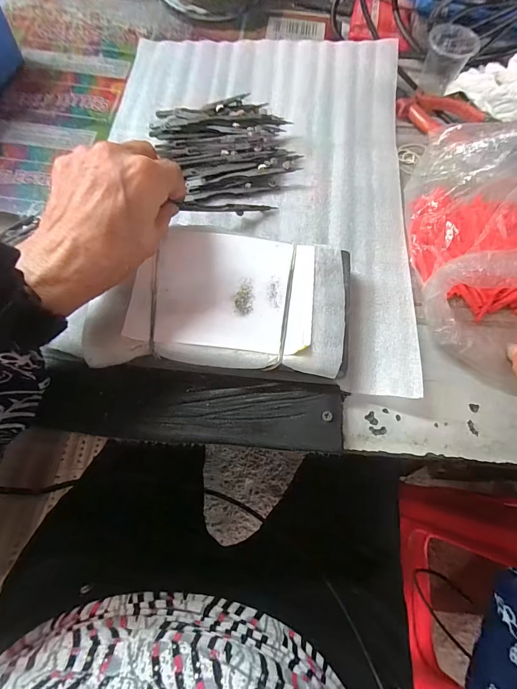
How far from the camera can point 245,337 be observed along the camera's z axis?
0.817 feet

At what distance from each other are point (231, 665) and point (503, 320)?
33.0 cm

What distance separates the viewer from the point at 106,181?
0.652 feet

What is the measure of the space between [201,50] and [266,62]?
76mm

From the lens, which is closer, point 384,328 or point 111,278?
point 111,278

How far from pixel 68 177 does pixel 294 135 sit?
0.799 feet

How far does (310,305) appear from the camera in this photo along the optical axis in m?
0.257

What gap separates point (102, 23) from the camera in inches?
16.24

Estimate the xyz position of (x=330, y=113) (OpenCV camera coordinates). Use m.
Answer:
(0.077, -0.247, 0.368)

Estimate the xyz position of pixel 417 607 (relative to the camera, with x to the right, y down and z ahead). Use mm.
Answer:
(283, 467, 611)

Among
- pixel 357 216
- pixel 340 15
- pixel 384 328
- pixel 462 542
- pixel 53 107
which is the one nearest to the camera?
pixel 384 328

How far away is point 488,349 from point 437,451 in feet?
0.304

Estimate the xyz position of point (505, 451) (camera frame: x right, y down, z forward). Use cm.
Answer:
(18.3, 7.9, 25.5)

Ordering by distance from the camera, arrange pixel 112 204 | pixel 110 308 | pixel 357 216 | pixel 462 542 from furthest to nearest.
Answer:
pixel 462 542, pixel 357 216, pixel 110 308, pixel 112 204

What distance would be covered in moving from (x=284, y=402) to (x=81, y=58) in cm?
44.7

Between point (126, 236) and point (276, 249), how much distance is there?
0.370 ft

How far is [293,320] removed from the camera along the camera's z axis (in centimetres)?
25.2

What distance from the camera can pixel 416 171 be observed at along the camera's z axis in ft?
1.048

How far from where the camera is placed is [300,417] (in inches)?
9.88

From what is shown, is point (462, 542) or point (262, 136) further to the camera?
point (462, 542)

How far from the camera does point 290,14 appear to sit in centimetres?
42.7

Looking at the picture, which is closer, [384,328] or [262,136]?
[384,328]

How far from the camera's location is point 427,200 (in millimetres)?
292
